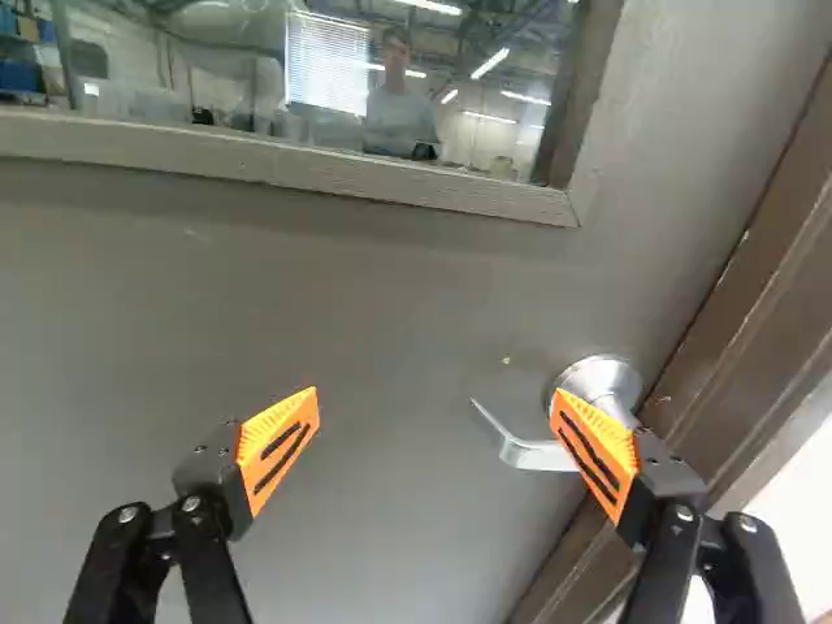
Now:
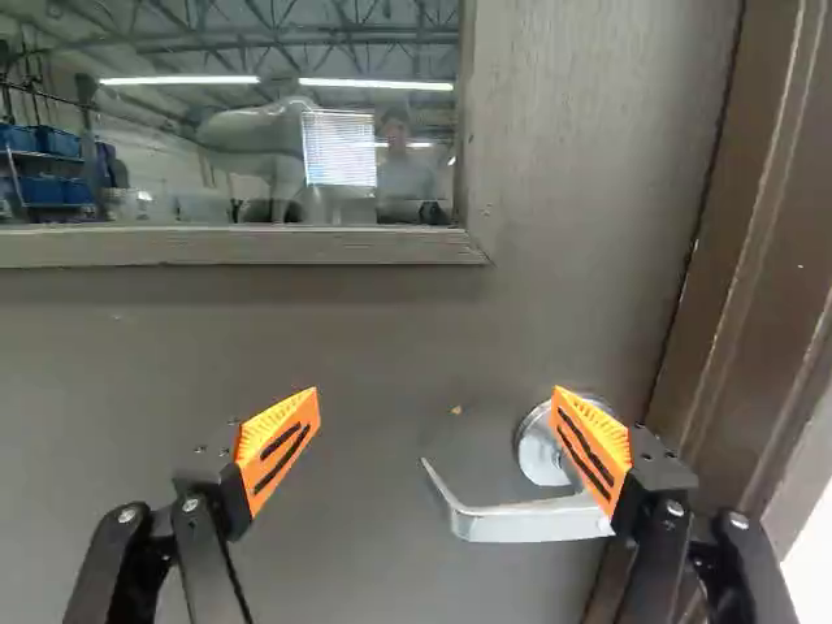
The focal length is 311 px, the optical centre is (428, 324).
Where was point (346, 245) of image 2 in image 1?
[453, 188]
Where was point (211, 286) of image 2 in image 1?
[301, 211]
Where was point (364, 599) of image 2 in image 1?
[387, 512]
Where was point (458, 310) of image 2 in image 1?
[533, 267]
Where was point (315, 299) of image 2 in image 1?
[403, 239]
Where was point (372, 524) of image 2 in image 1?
[408, 450]
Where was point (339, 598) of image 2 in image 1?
[365, 510]
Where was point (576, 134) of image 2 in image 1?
[683, 112]
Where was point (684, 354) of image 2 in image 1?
[709, 331]
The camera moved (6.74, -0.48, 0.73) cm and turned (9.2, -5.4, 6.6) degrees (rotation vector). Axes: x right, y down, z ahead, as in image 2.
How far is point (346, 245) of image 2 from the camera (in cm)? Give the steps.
Same point in image 1: (453, 188)
Lens distortion: small
With the camera's turn undone = (453, 188) rotated by (-9.2, 5.4, -6.6) degrees = (468, 240)
Shift in x = 468 - 346 = 122 px
Pixels from centre = 468 - 428 = 40 px
Depth = (focal length × move right - pixels from centre × move ahead) / shift = (311 × 6.74 - 40 × 0.73) / 122 = (2096.14 - 29.2) / 122 = 2066.94 / 122 = 16.9 cm
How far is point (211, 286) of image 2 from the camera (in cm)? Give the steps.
Same point in image 1: (301, 211)
Lens distortion: small
With the camera's turn undone = (301, 211) rotated by (-9.2, 5.4, -6.6) degrees = (330, 280)
Shift in x = 330 - 211 = 119 px
Pixels from centre = 330 - 428 = -98 px
Depth = (focal length × move right - pixels from centre × move ahead) / shift = (311 × 6.74 - (-98) × 0.73) / 119 = (2096.14 - (-71.54)) / 119 = 2167.68 / 119 = 18.2 cm
